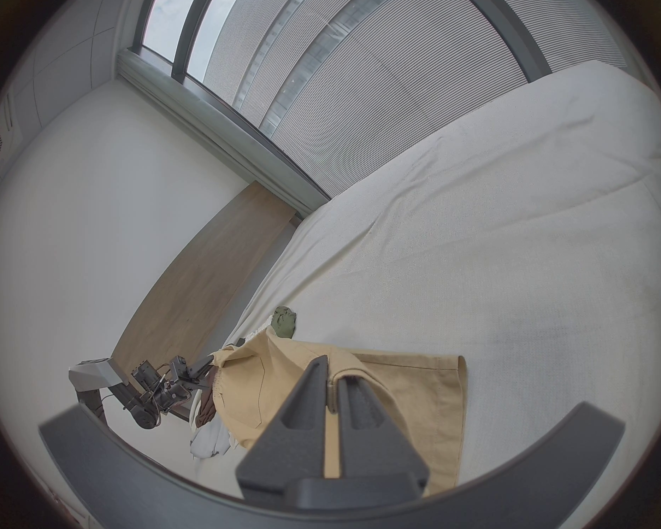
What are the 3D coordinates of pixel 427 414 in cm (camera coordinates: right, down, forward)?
(8.9, 13.7, 12.7)

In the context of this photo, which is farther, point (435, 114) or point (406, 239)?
point (435, 114)

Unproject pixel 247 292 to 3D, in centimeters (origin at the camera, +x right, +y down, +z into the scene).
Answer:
(-48.3, 16.4, 100.9)

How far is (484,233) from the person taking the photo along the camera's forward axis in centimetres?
20.3

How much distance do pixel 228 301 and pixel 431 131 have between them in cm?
135.8

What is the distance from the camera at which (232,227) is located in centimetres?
103.9

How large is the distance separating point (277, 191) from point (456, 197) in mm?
1152

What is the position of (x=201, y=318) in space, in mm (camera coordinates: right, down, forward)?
(-672, 284, 819)

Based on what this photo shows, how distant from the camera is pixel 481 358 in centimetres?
12.9

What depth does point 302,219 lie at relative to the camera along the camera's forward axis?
1381 millimetres

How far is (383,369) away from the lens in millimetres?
192

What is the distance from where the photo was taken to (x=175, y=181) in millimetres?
921

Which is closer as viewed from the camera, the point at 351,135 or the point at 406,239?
the point at 406,239

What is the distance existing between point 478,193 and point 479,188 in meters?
0.014

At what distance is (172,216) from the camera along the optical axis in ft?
2.904

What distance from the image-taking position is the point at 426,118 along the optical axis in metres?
0.658

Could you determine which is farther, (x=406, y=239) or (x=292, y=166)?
(x=292, y=166)

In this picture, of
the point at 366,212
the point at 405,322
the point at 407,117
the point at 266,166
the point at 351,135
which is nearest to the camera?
the point at 405,322

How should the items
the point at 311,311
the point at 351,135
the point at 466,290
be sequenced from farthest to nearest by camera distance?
the point at 351,135
the point at 311,311
the point at 466,290

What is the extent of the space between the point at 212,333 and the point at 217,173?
107.9 cm

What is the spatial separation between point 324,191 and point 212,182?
80.0 centimetres

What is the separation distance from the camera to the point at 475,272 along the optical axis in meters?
0.186

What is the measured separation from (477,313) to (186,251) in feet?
3.897
